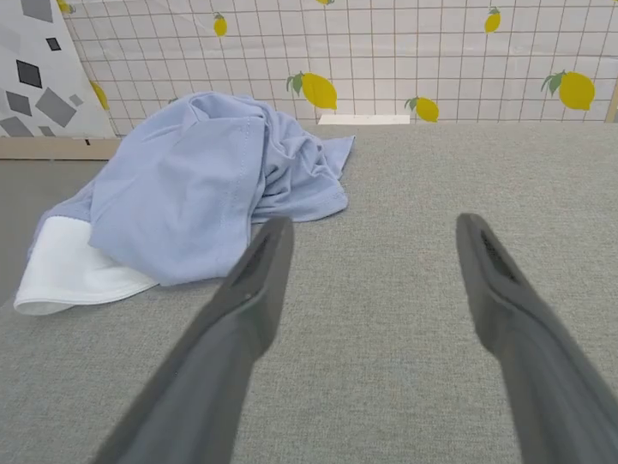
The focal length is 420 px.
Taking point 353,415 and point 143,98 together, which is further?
point 143,98

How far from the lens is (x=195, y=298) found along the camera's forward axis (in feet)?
0.987

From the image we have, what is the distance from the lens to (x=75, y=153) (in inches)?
48.81

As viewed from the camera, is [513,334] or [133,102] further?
[133,102]

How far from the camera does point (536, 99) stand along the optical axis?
869mm

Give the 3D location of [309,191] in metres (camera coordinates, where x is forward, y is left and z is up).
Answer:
(0.344, -0.001, 0.034)

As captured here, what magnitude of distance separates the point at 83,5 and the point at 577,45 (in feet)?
3.543

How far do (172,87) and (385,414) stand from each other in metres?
1.001

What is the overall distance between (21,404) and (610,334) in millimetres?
349

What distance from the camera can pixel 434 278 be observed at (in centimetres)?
27.6

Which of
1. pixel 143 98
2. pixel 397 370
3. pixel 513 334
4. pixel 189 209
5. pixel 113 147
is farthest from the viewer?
pixel 113 147

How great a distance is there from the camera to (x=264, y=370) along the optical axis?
0.251m

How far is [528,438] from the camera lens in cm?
6.3

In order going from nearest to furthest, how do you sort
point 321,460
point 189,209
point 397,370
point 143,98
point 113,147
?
1. point 321,460
2. point 397,370
3. point 189,209
4. point 143,98
5. point 113,147

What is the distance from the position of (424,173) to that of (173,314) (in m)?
0.235

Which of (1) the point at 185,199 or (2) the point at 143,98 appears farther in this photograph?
(2) the point at 143,98

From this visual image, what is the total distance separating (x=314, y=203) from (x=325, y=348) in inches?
4.83

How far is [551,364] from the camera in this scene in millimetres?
62

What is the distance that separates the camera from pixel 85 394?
0.265m

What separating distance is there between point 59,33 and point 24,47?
11.3 centimetres

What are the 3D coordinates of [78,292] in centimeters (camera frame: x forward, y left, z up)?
(30.7, 15.6, -4.1)

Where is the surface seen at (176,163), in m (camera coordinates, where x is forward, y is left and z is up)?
(0.332, 0.101, 0.054)

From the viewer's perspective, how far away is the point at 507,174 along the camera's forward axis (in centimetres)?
35.1
